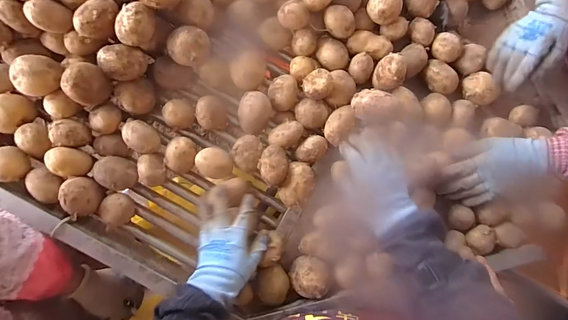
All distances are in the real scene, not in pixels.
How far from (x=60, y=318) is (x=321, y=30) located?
66.4 centimetres

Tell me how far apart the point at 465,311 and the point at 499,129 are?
39.9 cm

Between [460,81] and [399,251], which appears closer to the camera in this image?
[399,251]

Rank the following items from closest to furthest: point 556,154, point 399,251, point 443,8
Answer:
point 399,251 < point 556,154 < point 443,8

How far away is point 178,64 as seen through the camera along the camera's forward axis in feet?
1.802

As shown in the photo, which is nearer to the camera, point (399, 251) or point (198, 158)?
point (399, 251)

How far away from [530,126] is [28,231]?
2.859 feet

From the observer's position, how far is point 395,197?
0.455 metres

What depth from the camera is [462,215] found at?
59.9cm

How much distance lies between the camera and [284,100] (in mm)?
560

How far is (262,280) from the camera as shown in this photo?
53.6 cm

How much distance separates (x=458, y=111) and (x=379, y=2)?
25.2cm

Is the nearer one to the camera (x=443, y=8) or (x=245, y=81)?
(x=245, y=81)

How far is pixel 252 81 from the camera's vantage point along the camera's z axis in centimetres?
57.5

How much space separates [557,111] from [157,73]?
760mm

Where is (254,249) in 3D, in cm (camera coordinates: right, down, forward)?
(-4.6, 13.8, 50.8)

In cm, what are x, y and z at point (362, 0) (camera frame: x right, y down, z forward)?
(14.5, -29.4, 60.6)

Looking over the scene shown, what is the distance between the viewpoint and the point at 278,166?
52.4 cm

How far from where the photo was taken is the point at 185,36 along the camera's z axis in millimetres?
503

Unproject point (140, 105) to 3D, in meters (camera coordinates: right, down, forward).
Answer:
(-0.233, -0.088, 0.532)

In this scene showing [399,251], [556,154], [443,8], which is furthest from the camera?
[443,8]

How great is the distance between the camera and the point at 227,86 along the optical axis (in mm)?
587

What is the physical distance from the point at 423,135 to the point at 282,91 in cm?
28.2
